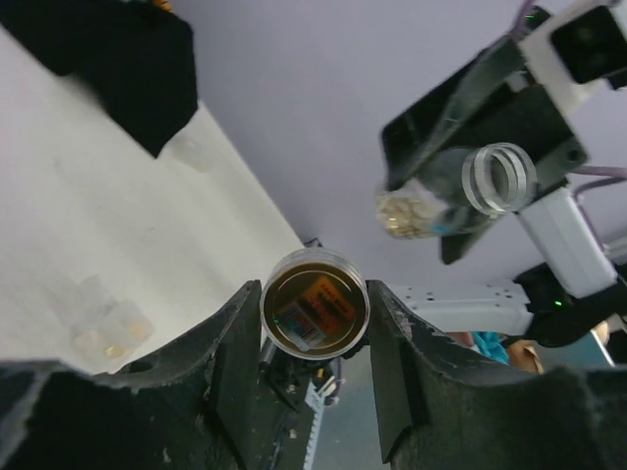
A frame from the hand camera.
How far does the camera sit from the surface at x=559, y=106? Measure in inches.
10.1 in
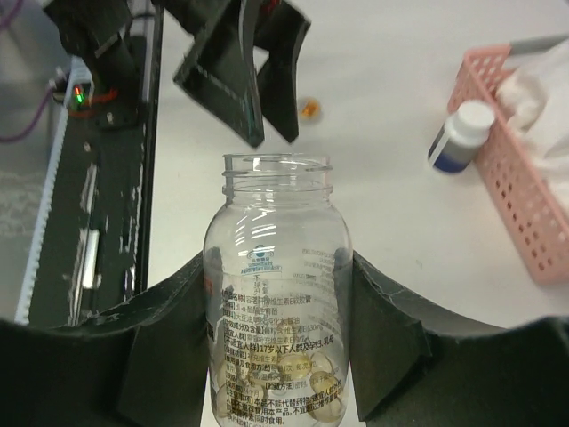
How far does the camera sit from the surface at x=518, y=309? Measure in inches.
14.3 in
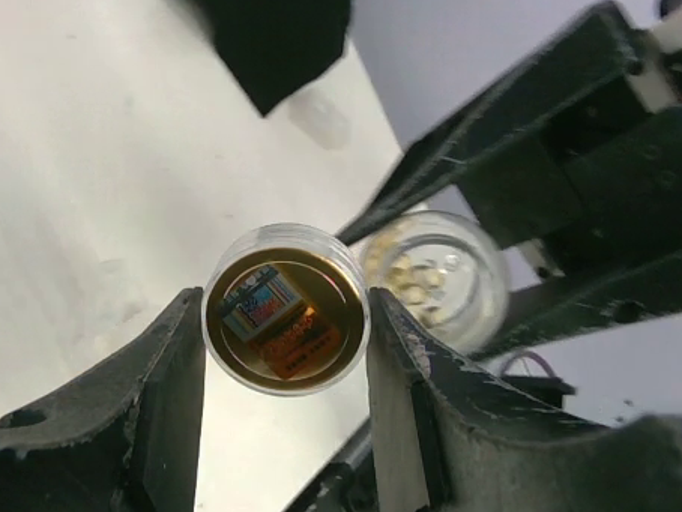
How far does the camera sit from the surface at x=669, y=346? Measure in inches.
27.8 in
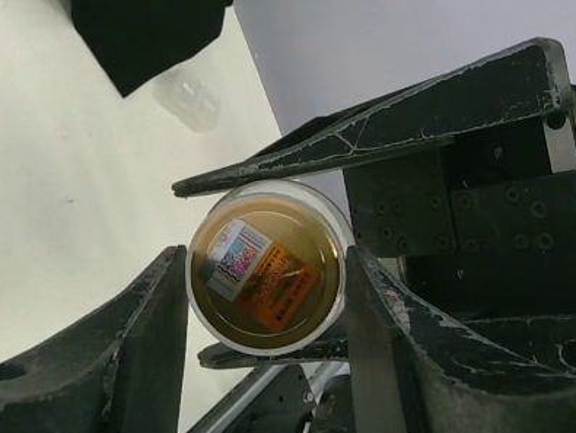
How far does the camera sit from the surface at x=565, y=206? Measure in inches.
6.4 in
